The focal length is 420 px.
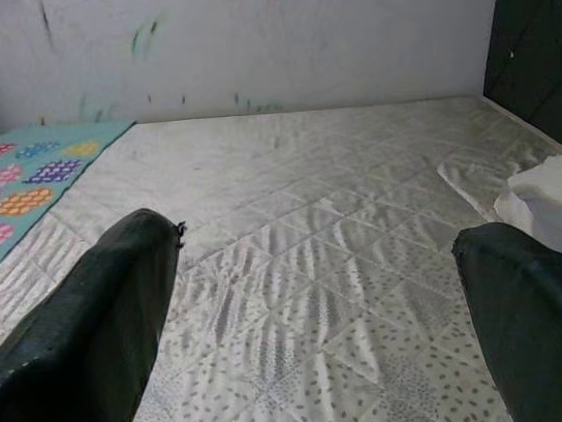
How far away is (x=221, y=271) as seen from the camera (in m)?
0.705

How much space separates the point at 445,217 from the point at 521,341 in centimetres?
76.9

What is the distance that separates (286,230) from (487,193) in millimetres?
423

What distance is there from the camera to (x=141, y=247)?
81mm

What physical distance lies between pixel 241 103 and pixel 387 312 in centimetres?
105.3

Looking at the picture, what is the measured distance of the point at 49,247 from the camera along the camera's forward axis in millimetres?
829

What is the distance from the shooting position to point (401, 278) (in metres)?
0.653

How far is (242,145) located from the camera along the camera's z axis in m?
1.212

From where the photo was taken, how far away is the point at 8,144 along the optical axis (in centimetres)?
136.8

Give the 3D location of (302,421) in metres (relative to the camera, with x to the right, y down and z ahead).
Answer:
(0.023, 0.231, 0.460)

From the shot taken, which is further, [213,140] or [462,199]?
[213,140]

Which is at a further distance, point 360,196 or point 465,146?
point 465,146

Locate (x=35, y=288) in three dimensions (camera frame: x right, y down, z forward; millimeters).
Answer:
(-418, 131, 721)

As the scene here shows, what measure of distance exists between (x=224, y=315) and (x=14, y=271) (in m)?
0.433

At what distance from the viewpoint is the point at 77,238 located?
849 millimetres

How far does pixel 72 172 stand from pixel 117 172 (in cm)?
13.0

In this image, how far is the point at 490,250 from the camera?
0.087 meters

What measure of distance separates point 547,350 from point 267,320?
1.802 feet

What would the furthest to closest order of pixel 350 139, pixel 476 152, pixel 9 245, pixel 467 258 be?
pixel 350 139 → pixel 476 152 → pixel 9 245 → pixel 467 258

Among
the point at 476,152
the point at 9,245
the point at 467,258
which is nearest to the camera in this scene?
the point at 467,258

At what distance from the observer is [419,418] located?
451mm

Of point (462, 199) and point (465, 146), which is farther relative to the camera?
point (465, 146)

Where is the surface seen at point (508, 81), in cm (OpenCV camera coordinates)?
(66.7, -37.9, 123.1)
